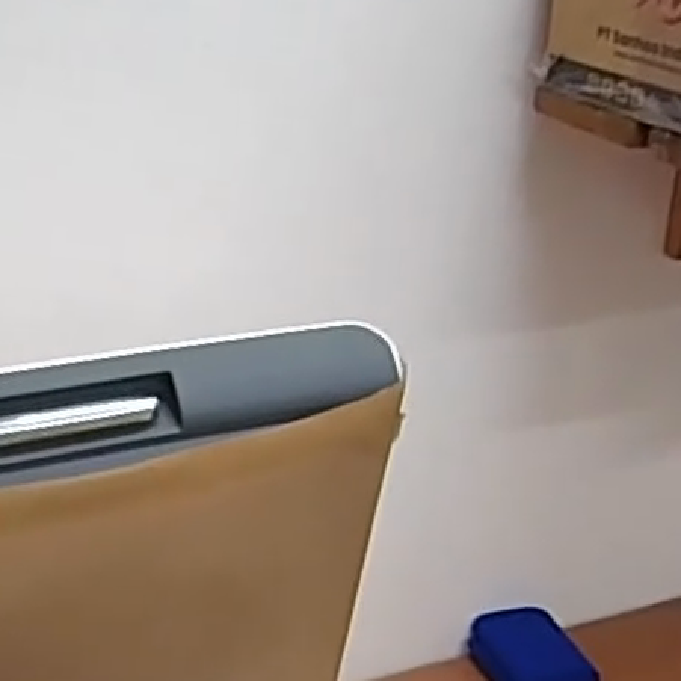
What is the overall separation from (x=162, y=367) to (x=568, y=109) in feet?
1.524

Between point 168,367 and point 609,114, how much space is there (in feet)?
1.420

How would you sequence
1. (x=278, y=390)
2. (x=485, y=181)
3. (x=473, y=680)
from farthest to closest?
1. (x=473, y=680)
2. (x=485, y=181)
3. (x=278, y=390)

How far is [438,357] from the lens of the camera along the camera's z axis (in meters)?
1.119

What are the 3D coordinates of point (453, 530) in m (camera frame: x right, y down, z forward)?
(0.122, 0.207, 1.190)

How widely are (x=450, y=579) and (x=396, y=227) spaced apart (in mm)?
401

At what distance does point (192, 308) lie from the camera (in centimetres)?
114.9

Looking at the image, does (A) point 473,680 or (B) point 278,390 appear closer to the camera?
(B) point 278,390

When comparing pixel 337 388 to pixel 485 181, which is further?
pixel 485 181

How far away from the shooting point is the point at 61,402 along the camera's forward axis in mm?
622

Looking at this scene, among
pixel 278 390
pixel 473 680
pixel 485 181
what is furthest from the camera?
pixel 473 680

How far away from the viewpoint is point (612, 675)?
1205 mm

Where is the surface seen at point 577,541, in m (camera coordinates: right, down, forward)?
(0.264, 0.225, 1.227)

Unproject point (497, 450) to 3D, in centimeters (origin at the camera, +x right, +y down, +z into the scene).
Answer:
(16.5, 11.7, 116.4)

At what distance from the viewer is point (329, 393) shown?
667 millimetres

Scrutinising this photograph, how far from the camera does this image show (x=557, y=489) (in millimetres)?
1195

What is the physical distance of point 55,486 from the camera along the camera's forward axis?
58.2cm

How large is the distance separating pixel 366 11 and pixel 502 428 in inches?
17.24

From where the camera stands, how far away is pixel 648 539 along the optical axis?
1.277 metres

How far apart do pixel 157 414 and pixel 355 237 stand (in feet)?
1.644

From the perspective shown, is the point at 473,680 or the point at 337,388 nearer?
the point at 337,388

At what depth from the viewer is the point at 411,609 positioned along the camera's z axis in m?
1.212

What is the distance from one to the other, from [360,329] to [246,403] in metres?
0.084
